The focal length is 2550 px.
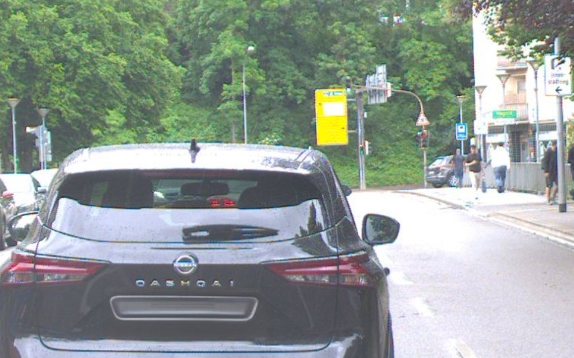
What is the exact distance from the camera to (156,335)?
418 inches

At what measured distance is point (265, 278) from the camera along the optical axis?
1060cm

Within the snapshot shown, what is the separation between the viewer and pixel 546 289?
29.6 m

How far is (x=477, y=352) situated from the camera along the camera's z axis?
2025cm

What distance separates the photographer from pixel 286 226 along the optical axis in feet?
35.0

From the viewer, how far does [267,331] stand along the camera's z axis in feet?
34.5

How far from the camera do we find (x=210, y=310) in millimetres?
10578

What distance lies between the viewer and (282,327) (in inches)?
417
